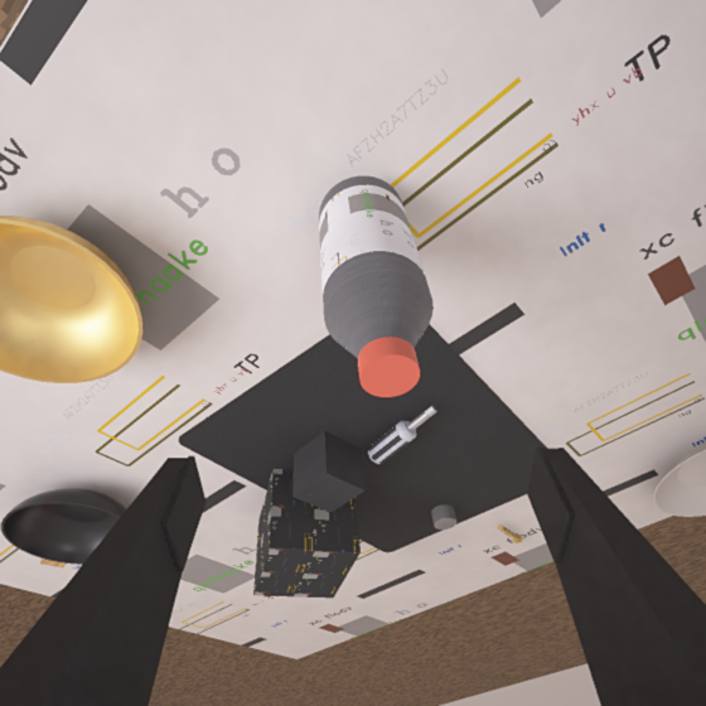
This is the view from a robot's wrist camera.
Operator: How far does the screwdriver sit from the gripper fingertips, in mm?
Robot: 395 millimetres
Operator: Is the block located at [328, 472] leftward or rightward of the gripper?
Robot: left
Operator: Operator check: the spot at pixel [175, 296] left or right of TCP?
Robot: left
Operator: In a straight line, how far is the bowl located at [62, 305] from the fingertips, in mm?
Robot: 364 millimetres
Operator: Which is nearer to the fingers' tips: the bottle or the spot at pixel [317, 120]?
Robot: the bottle
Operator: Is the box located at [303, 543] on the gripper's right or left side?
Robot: left
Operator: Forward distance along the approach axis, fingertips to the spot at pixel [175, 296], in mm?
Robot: 278 millimetres
